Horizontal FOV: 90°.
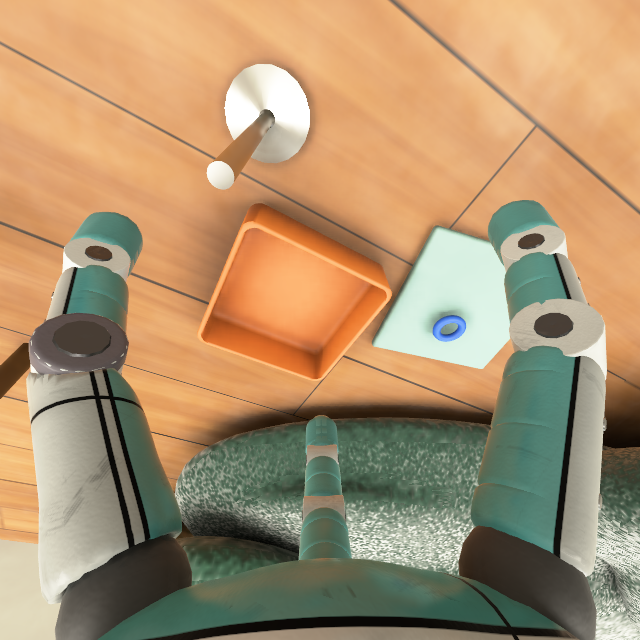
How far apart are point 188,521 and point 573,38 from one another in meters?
0.564

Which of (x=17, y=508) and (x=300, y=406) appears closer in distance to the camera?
(x=300, y=406)

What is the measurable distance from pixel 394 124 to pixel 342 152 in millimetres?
36

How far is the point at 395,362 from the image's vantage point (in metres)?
0.343

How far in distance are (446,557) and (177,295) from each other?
43.7cm

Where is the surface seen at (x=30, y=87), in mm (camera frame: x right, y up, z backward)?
(-172, 138, -188)

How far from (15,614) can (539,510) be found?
3513 millimetres

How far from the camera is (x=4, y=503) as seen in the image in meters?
0.546

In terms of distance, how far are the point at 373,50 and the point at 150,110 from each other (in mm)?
138

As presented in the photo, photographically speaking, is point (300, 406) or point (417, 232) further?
point (300, 406)

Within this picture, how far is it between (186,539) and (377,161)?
42.4cm

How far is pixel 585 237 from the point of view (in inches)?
10.06

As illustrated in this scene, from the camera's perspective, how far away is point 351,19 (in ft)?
0.565

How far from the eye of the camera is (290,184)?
225 mm

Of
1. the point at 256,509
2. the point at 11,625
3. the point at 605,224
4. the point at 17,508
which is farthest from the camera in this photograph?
the point at 11,625

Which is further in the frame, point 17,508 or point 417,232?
point 17,508

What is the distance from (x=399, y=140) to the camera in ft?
0.687

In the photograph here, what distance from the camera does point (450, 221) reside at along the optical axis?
0.803 ft

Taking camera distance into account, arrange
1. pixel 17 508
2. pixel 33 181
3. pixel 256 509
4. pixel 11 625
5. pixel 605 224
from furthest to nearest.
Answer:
pixel 11 625, pixel 17 508, pixel 256 509, pixel 605 224, pixel 33 181

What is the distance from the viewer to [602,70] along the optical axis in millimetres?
188

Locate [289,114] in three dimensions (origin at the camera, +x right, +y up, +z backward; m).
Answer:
(-0.018, 0.124, -0.192)

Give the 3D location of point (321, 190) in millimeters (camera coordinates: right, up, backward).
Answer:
(1, 93, -228)

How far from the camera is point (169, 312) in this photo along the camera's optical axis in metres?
0.295
